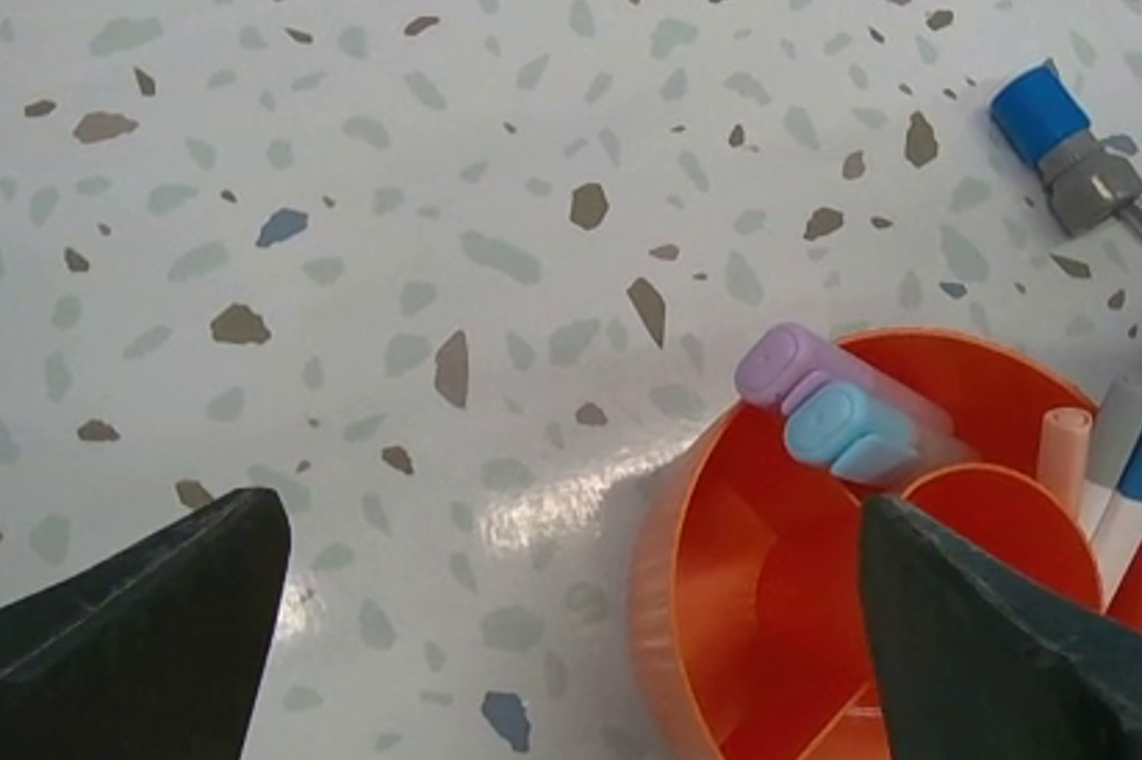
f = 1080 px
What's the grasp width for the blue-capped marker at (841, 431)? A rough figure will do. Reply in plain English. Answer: Looks like 2 cm.
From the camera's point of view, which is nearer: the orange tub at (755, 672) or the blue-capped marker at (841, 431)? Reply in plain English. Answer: Looks like the blue-capped marker.
